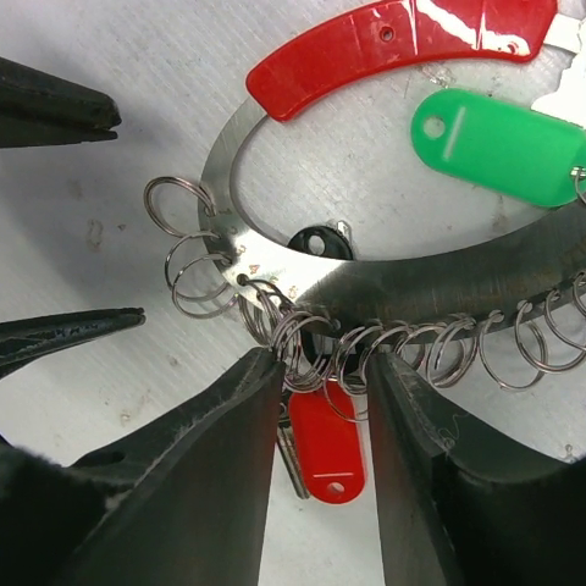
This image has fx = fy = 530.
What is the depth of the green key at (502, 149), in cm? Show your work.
Physical size ≈ 2.1 cm
Edge pixels: (490, 186), (518, 107)
Size in pixels = sqrt((518 - 490)^2 + (186 - 107)^2) = 84 px
Depth = focal length * physical size / size in pixels = 530 * 2.1 / 84 = 13.2 cm
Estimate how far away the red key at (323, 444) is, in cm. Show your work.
Physical size ≈ 2.2 cm
Edge pixels: (296, 450), (358, 438)
Size in pixels = sqrt((358 - 296)^2 + (450 - 438)^2) = 63 px
Depth = focal length * physical size / size in pixels = 530 * 2.2 / 63 = 18.5 cm
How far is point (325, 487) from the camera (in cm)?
18.9
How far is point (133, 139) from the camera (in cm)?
16.8
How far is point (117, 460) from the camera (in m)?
0.070
